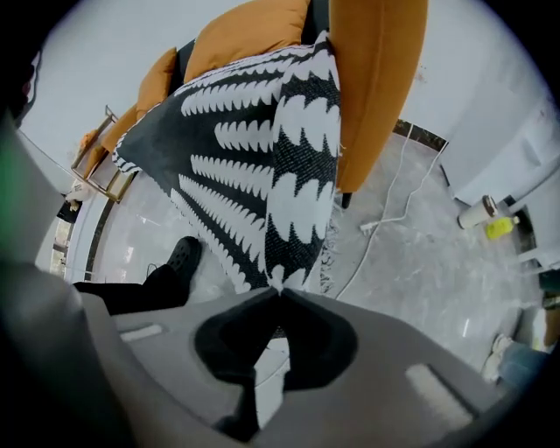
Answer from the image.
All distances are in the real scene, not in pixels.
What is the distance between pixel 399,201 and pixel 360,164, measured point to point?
About 15 in.
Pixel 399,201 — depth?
About 16 in.
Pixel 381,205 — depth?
About 16 in.
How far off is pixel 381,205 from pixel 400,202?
About 4 in.
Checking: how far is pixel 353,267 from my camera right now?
About 14 in.
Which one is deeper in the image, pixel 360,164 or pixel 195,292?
Pixel 195,292.
